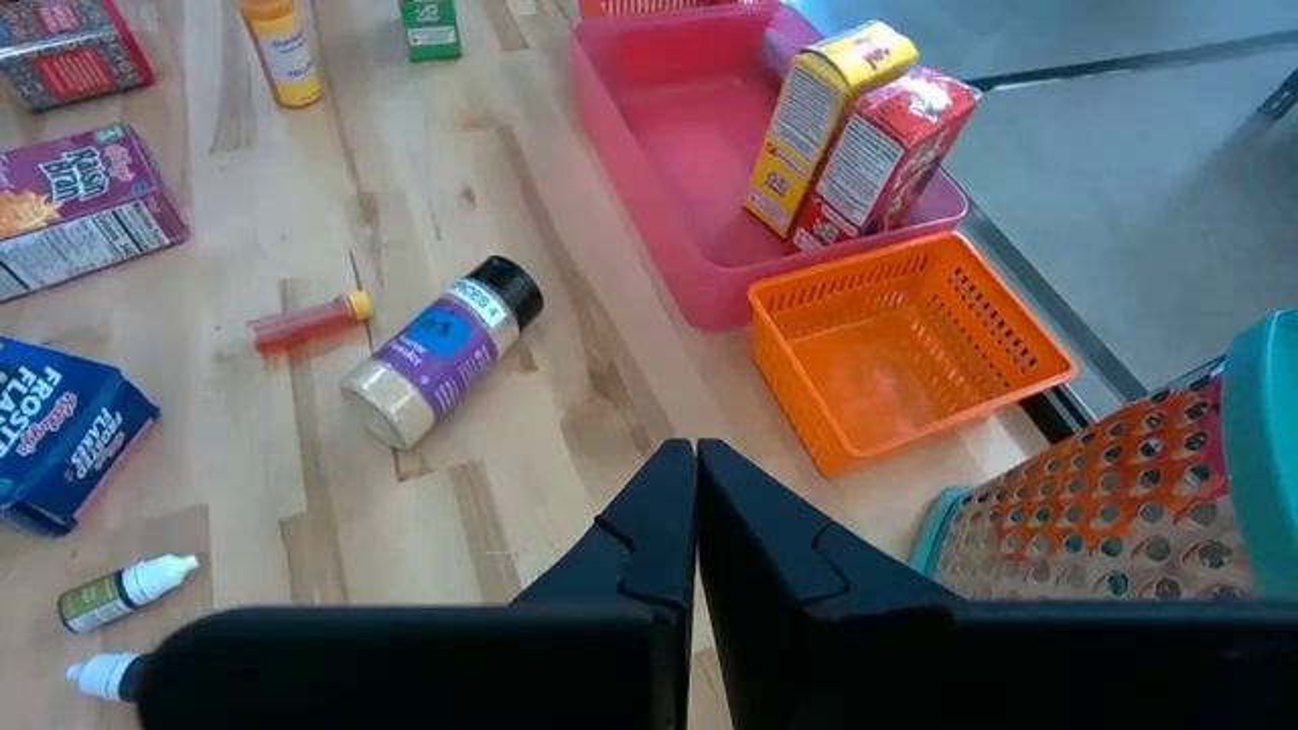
[request] where is the purple-labelled jar relative to the camera? answer as x, y, z in centimetres, using x right, y down, z forward.
[reply] (-11.3, 1.1, 31.8)
